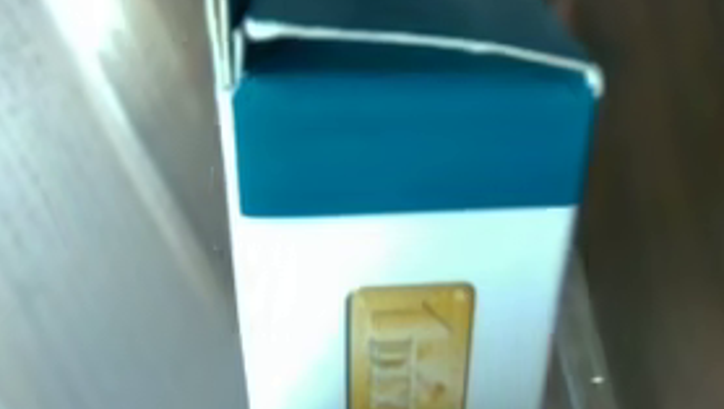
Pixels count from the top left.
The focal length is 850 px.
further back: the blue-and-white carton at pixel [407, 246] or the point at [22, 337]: the point at [22, 337]
